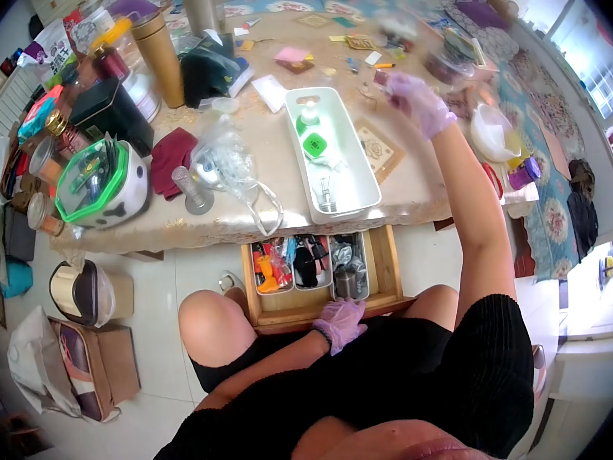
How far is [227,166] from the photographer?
0.34 metres

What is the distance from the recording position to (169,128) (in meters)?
0.41

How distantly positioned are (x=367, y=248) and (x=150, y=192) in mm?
587

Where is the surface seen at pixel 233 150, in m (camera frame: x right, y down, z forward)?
(-0.116, -0.127, 0.348)

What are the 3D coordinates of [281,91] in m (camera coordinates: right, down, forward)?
(-0.052, -0.296, 0.441)

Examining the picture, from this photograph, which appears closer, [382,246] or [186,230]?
[186,230]

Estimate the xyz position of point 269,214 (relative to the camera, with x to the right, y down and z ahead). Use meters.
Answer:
(-0.059, -0.025, 0.378)

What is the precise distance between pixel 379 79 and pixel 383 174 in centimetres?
17.4

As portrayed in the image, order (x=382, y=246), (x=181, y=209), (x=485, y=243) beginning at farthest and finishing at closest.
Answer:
(x=382, y=246)
(x=181, y=209)
(x=485, y=243)

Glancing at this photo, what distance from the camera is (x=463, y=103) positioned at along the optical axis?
455 mm

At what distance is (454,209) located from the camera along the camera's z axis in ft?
1.04

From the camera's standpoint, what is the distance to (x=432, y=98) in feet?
0.97

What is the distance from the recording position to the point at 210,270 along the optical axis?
2.698ft

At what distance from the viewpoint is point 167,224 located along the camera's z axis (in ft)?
1.17

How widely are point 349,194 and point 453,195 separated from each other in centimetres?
17.0

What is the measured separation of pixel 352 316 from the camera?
431 millimetres

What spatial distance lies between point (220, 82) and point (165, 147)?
17.3 cm

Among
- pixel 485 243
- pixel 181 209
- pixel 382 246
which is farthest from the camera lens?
pixel 382 246

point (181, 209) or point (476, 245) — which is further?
point (181, 209)

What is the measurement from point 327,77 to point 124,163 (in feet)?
1.51

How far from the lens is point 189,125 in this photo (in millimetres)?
406

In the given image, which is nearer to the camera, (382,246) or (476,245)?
(476,245)

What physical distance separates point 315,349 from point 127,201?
0.39 m
